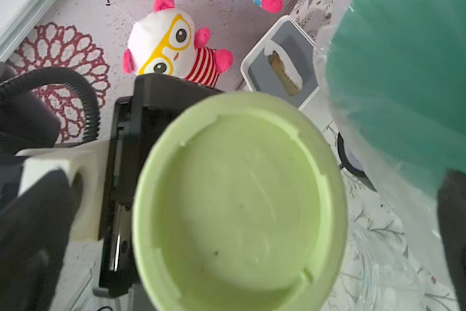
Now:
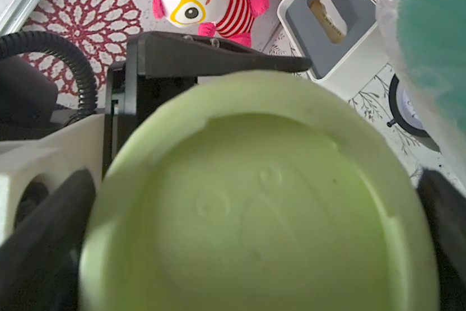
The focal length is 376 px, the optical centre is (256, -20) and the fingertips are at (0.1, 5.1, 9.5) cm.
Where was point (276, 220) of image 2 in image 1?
[254, 182]
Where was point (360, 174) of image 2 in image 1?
[305, 151]
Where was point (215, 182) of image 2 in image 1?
[217, 159]
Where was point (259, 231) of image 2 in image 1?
[244, 190]
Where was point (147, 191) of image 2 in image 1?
[175, 164]
